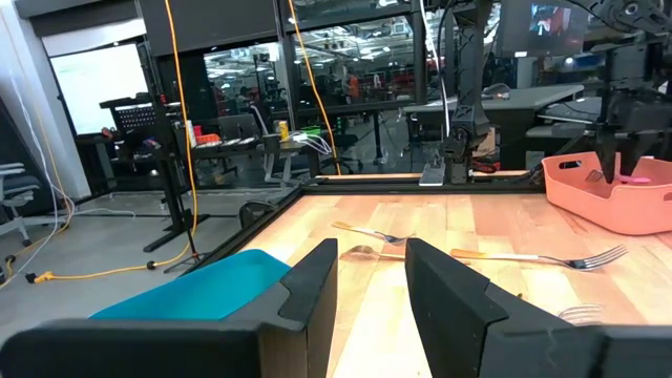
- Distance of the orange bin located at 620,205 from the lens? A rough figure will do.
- In this image, the depth of the orange bin located at 620,205 is roughly 0.5 m.
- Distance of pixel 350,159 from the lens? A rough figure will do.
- In this image, the depth of pixel 350,159 is roughly 3.5 m.
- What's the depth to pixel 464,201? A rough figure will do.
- Pixel 464,201 lies at roughly 0.7 m from the camera.
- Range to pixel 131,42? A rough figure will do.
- Pixel 131,42 sits 3.5 m from the camera.
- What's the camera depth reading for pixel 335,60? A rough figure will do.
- From the viewpoint of this photo, pixel 335,60 is 3.5 m away.
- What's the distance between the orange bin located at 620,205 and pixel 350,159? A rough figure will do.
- Taking depth into account, the orange bin located at 620,205 and pixel 350,159 are 3.1 m apart.
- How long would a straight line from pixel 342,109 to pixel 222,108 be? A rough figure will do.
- The estimated distance from pixel 222,108 to pixel 342,109 is 1.3 m.
